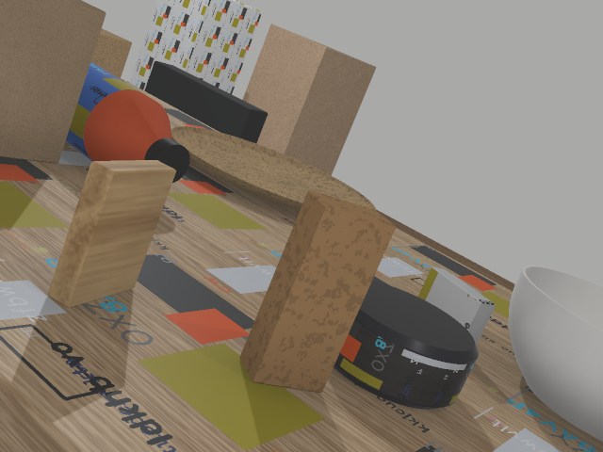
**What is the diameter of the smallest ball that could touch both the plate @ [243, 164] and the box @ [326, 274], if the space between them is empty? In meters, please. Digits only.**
0.28

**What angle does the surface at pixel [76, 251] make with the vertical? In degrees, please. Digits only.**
0

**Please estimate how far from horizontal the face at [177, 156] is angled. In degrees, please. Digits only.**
90

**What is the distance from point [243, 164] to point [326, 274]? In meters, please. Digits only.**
0.46

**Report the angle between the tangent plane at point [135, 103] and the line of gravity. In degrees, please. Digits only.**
53

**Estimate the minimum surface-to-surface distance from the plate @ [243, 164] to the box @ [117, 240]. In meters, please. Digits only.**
0.26

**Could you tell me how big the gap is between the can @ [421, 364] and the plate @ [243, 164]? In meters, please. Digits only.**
0.21

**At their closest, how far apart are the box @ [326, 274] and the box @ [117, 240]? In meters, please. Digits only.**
0.07

